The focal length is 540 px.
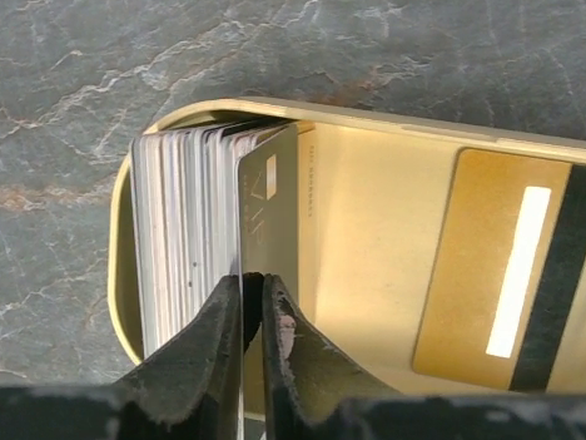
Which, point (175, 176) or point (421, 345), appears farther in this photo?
point (421, 345)

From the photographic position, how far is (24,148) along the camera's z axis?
0.692 feet

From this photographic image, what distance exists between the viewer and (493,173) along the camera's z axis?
0.19m

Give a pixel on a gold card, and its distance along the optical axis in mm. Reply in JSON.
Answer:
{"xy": [514, 273], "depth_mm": 194}

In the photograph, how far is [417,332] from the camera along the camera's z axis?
0.20 meters

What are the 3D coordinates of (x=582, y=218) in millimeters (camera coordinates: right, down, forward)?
(96, 0, 186)

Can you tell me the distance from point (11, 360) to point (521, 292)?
217 mm

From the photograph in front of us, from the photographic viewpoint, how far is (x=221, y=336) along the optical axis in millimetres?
97

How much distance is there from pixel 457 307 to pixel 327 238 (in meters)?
0.05

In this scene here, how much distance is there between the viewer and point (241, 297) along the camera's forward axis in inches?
4.88

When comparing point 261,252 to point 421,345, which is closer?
point 261,252

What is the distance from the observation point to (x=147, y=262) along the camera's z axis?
0.14 meters

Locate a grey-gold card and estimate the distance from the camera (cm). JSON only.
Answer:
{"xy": [269, 211], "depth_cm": 14.9}

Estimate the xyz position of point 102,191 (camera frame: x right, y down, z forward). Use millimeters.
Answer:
(-77, -12, 212)

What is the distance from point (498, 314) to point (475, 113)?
0.235 ft

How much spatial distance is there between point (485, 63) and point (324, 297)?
0.324ft

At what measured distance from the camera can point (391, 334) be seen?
0.678 feet

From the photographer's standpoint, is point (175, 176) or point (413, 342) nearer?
point (175, 176)

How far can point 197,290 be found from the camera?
141 millimetres
